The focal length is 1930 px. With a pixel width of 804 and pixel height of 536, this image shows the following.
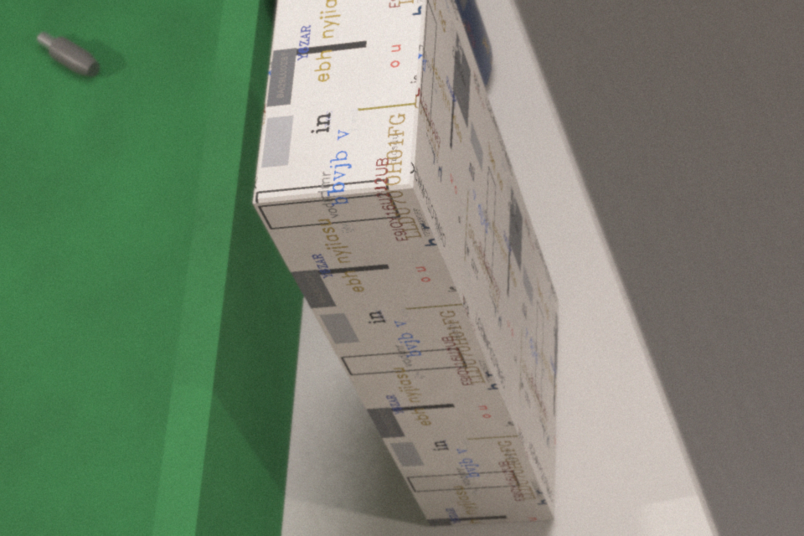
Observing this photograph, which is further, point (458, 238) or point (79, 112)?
point (79, 112)

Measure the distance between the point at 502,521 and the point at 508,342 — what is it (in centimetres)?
8.0

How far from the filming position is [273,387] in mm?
646

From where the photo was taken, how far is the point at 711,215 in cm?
174.9

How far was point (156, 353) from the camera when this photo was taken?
68.9 centimetres

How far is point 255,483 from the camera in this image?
0.619 m

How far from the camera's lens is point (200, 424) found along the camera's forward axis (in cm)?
58.1

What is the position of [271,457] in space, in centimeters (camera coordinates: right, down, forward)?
(-4.3, 6.3, 63.7)

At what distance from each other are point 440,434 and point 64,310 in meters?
0.196

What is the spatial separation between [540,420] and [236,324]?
0.333ft

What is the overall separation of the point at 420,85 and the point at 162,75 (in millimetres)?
298

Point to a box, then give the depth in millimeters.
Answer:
(414, 249), 488 millimeters

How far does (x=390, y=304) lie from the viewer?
1.679ft

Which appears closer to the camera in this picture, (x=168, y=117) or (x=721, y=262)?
(x=168, y=117)

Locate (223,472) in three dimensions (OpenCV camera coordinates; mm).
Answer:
(-55, 63, 590)

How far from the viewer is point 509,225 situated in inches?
23.02

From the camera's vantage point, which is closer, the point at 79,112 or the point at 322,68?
the point at 322,68

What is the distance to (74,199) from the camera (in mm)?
738
